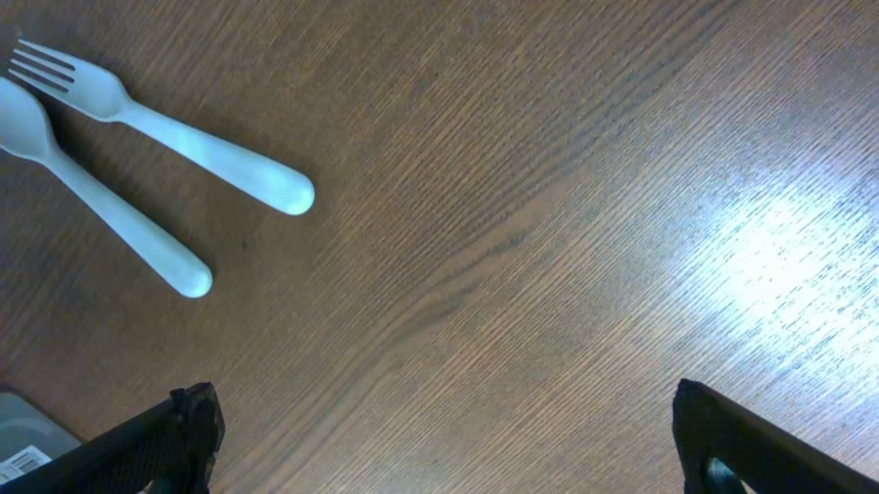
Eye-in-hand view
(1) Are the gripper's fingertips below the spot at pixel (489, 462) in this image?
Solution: No.
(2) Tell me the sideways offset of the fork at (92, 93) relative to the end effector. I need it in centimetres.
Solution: 17.5 centimeters left.
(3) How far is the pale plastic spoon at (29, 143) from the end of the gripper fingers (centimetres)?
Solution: 26.5 centimeters.
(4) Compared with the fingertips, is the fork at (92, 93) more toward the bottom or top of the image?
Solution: Top.
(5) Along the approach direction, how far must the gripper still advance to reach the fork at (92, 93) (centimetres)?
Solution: 16.2 centimeters.
